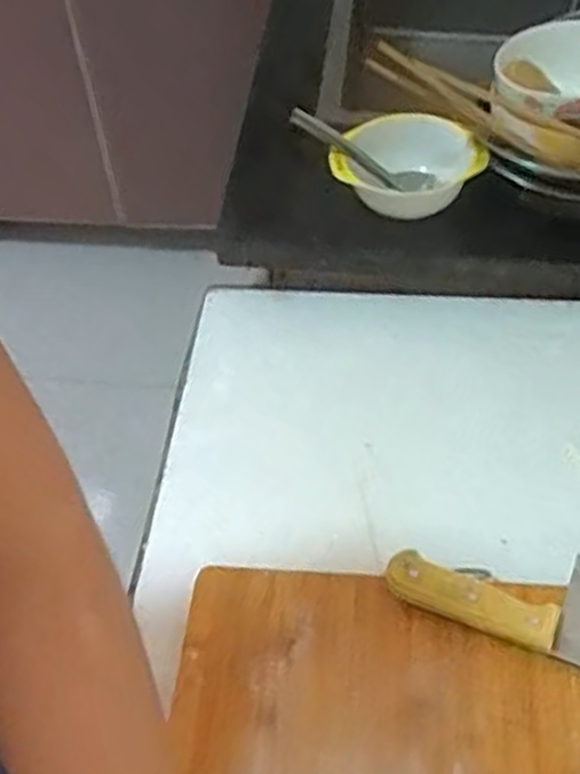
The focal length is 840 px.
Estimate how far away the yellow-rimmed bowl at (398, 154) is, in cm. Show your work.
Edge pixels: (327, 162), (488, 162)
Physical size ≈ 14.7 cm
Apparent size = 488 - 327 = 161 px
Depth = focal length · physical size / apparent size = 840 · 14.7 / 161 = 76.7 cm
